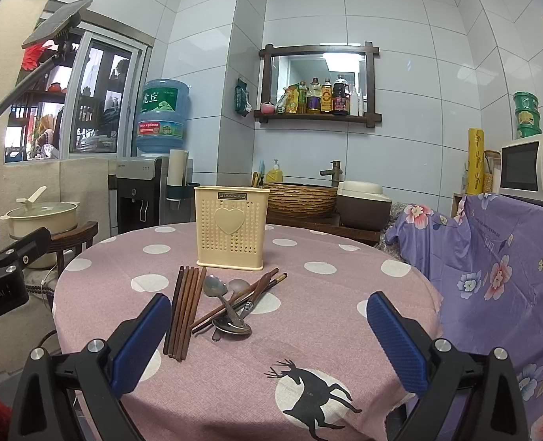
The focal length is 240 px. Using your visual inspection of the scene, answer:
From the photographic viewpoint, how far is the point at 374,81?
1.183 metres

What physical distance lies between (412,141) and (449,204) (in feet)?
1.441

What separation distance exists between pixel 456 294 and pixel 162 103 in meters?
1.554

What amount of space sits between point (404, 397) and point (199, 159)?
128.0 centimetres

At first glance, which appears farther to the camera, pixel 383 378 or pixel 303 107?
pixel 303 107

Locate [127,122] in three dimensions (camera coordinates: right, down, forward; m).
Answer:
(-0.831, -0.575, 1.147)

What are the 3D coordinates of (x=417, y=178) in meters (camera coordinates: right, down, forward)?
(0.855, -0.250, 1.225)

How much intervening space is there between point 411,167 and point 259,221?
3.893 feet

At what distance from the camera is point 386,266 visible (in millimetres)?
510

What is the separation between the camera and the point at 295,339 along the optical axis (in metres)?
0.265

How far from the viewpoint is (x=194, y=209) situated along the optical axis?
128.9 cm

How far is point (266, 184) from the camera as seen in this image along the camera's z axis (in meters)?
1.153

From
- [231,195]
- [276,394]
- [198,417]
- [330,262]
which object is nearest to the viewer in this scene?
[198,417]

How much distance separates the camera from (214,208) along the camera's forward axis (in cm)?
44.8

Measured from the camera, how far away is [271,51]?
4.441ft

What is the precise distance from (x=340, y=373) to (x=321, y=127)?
1.396m

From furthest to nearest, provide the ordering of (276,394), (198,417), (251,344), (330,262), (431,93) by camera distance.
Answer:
(431,93) > (330,262) > (251,344) > (276,394) > (198,417)

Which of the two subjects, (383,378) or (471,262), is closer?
(383,378)

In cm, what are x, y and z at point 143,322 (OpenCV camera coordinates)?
(-4.9, 3.9, 7.8)

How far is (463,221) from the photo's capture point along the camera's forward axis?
886mm

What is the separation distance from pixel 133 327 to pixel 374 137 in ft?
4.829

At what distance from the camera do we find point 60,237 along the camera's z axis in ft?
1.542

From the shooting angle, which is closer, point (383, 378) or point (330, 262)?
point (383, 378)
